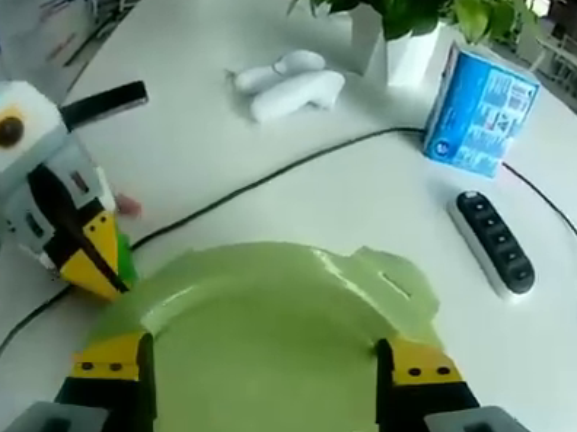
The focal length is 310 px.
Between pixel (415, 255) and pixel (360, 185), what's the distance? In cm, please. About 8.9 cm, straight-line.
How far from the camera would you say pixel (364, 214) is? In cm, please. I'd estimate 27.0 cm.
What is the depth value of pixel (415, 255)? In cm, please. Looks like 24.4 cm.
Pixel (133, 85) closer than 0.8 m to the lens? Yes.
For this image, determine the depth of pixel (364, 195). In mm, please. Roughly 285 mm from the viewpoint.
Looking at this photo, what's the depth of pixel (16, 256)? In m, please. I'd say 0.205 m.
